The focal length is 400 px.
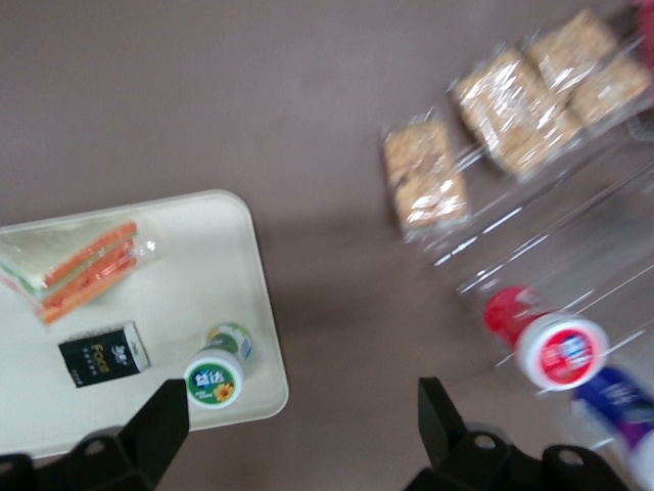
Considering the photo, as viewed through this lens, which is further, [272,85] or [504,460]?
[272,85]

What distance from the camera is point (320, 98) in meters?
0.391

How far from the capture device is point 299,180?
1.341 ft

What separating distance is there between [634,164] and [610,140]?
0.039m

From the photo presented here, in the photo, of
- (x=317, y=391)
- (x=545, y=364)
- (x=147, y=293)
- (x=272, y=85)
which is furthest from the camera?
(x=317, y=391)

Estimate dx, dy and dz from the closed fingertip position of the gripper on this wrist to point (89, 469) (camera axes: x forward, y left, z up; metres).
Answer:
(-0.067, 0.045, 0.003)

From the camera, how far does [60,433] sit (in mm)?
462

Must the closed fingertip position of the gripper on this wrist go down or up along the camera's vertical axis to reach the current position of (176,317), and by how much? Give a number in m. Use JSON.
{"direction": "down", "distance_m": 0.026}

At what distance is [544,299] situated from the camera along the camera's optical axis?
450 millimetres

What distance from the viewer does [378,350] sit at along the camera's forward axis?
457mm

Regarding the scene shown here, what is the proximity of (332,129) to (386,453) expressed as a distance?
395mm

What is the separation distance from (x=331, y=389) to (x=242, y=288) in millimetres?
161

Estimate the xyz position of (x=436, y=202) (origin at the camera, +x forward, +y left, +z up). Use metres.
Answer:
(0.363, -0.097, 0.041)

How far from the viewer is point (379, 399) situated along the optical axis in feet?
1.547

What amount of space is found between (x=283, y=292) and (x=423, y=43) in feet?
0.958

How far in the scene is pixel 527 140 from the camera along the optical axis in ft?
1.204

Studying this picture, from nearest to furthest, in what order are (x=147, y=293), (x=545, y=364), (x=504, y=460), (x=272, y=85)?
1. (x=504, y=460)
2. (x=545, y=364)
3. (x=272, y=85)
4. (x=147, y=293)

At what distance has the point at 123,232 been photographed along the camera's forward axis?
0.392 meters

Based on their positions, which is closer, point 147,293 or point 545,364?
point 545,364

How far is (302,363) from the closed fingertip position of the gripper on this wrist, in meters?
0.313

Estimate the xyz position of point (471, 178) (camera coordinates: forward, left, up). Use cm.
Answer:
(41.5, -14.8, 7.1)

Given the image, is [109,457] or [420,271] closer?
[109,457]

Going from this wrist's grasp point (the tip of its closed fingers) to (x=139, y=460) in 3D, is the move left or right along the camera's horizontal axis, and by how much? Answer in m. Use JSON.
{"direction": "left", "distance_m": 0.042}

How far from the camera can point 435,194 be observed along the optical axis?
14.33 inches

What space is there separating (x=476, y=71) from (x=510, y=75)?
3.2 cm

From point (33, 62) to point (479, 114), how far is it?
430 millimetres

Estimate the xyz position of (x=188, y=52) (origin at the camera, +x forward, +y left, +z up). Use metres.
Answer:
(0.377, 0.138, 0.187)
